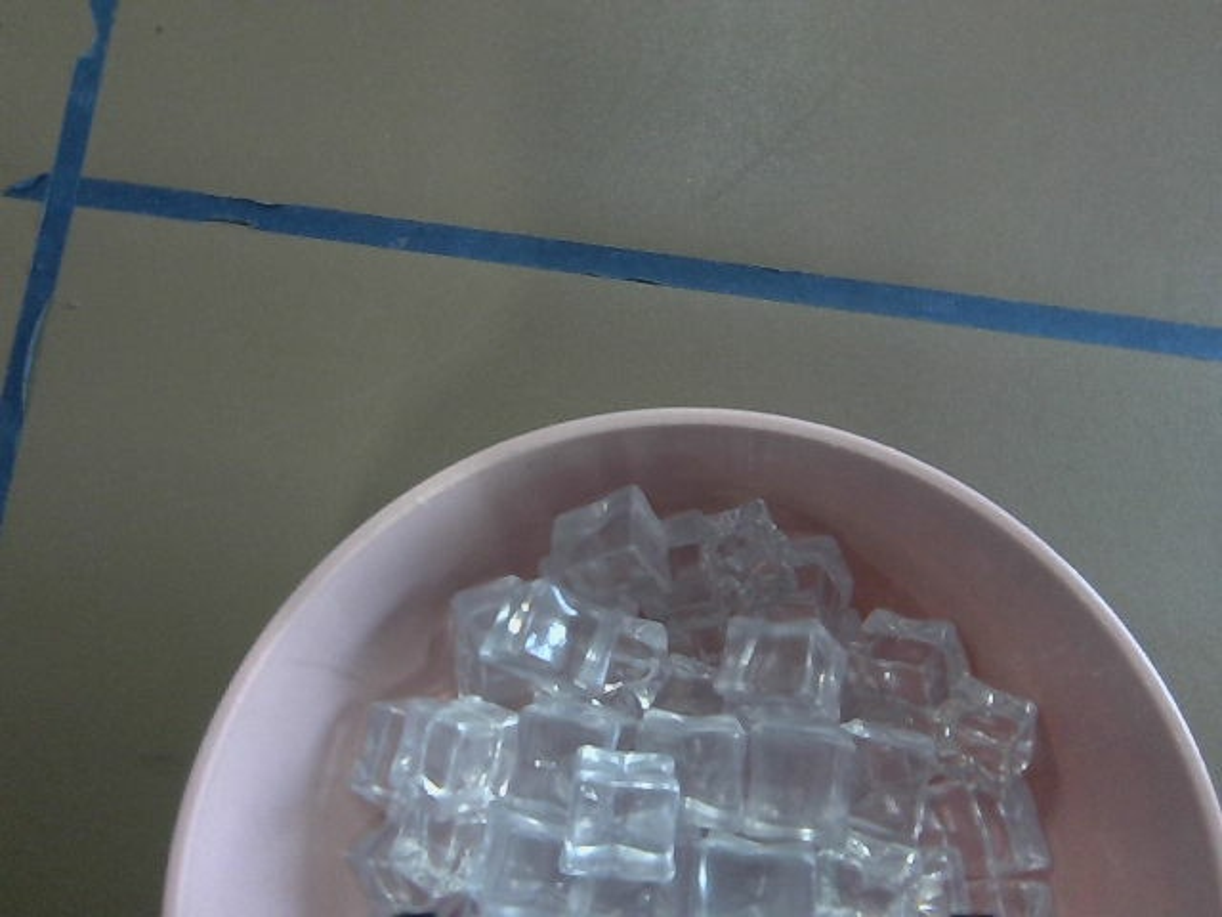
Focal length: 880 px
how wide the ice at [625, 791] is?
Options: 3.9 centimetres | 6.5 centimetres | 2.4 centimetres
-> 2.4 centimetres
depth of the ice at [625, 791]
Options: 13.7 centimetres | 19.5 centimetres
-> 19.5 centimetres
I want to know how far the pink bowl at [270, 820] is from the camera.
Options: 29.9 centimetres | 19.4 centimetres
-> 19.4 centimetres
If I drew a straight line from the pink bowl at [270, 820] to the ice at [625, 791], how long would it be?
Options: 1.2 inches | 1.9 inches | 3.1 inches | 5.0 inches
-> 3.1 inches
